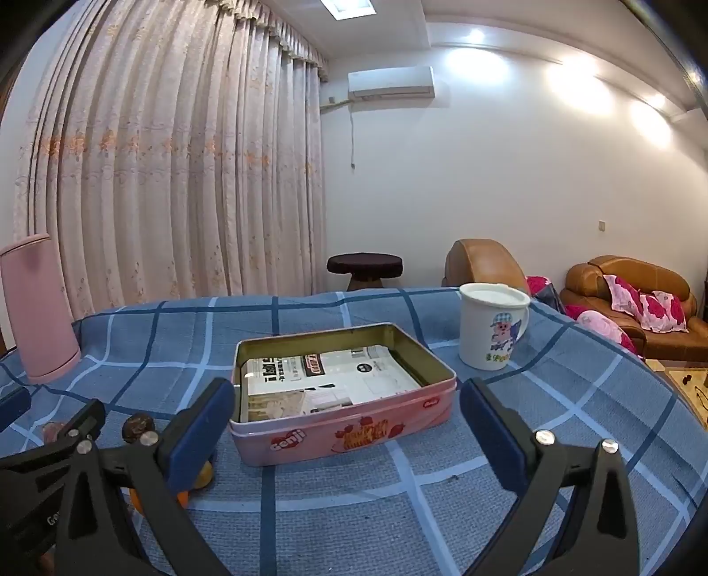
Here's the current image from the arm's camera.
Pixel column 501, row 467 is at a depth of 0.06 meters.
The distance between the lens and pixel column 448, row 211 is 2.25 meters.
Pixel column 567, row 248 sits 1.92 meters from the camera.
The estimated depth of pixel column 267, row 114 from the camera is 1.55 meters.
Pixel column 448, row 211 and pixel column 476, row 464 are 2.43 meters apart.
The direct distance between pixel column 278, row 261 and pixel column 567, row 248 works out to 2.65 meters.
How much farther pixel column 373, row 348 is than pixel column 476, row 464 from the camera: 0.19 meters.
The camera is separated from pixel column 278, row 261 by 2.04 meters.
